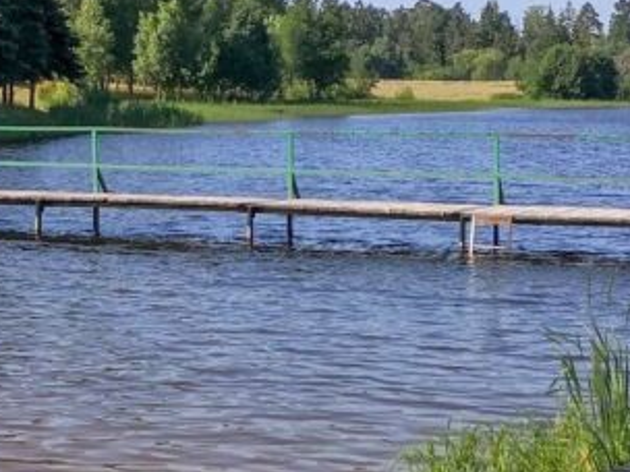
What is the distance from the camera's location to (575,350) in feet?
44.8

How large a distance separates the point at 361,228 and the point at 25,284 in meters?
8.60

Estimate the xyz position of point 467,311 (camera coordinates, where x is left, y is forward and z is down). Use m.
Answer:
(-1.43, 16.32, 0.71)

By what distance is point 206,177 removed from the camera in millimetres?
37499

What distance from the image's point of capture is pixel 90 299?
17196mm

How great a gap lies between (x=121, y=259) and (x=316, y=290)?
13.0ft

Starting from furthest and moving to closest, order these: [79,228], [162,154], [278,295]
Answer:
[162,154] → [79,228] → [278,295]

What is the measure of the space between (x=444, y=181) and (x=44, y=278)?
67.3ft

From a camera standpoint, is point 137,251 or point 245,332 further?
point 137,251

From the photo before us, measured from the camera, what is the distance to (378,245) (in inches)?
916

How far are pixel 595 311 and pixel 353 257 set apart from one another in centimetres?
532

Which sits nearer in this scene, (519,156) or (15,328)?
(15,328)

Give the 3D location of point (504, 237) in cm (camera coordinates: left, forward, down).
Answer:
(-262, 2401, 1)

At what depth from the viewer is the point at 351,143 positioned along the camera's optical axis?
54.4 meters

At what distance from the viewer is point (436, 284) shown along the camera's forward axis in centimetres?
1853

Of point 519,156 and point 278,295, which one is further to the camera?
point 519,156

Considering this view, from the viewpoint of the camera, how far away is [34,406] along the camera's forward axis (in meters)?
11.1

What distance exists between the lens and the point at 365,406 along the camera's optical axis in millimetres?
11190

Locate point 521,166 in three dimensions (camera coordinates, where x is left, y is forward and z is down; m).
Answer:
(-5.82, 48.95, -1.98)

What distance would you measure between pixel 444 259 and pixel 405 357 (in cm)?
773

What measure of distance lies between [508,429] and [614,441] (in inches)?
49.7

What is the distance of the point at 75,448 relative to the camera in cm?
973

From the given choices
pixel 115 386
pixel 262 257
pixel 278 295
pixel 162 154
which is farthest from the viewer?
pixel 162 154
